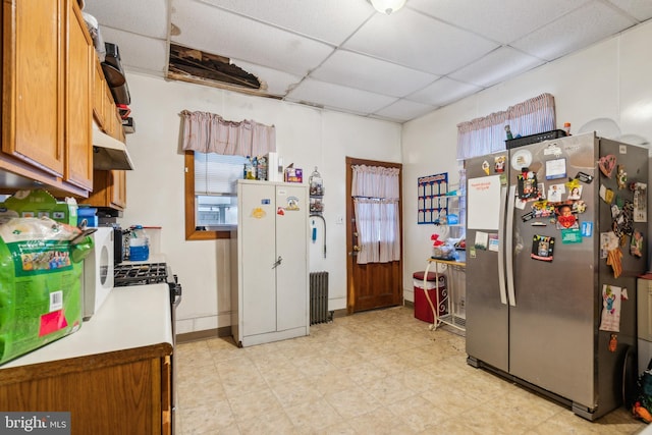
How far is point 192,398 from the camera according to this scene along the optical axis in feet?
7.68

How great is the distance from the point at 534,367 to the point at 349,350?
1.61 metres

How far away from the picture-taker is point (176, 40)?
8.57 feet

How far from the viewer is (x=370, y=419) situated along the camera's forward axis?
211 centimetres

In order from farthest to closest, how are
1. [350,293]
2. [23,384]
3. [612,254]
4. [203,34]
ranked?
[350,293] → [203,34] → [612,254] → [23,384]

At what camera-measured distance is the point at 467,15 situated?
7.55 ft

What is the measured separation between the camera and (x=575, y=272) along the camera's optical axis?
6.93 feet

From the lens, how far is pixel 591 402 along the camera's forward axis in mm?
2029

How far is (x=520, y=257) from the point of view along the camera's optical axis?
7.93 ft

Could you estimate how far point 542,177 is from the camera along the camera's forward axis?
2293 mm

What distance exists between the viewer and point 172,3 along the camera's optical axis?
2.17 m

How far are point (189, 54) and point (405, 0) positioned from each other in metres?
1.98

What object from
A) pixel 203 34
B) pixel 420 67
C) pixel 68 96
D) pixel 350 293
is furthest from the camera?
pixel 350 293

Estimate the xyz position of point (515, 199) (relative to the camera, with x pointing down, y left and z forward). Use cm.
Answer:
(-15, -151, 244)

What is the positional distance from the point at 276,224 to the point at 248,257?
1.54ft

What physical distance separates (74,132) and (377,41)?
2.32m

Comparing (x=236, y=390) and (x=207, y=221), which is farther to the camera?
(x=207, y=221)

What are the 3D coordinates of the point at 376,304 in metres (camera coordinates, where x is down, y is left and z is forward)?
(1.30, -0.76, 4.62)

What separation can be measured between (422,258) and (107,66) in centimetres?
403

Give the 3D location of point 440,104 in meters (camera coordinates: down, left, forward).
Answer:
(-1.51, -1.53, 4.09)

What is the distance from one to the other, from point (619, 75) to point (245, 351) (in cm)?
420

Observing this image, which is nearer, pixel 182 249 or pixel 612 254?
pixel 612 254
